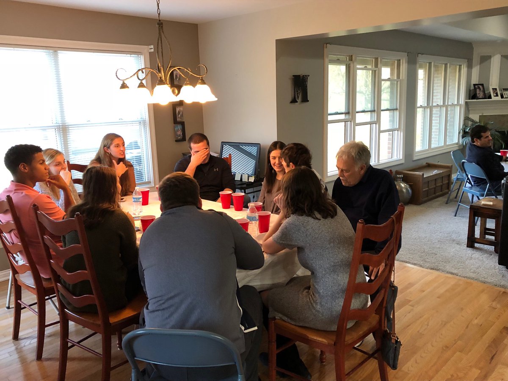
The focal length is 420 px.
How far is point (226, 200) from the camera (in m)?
2.88
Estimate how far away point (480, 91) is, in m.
8.06
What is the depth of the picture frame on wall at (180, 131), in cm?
496.1
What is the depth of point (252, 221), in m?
2.49
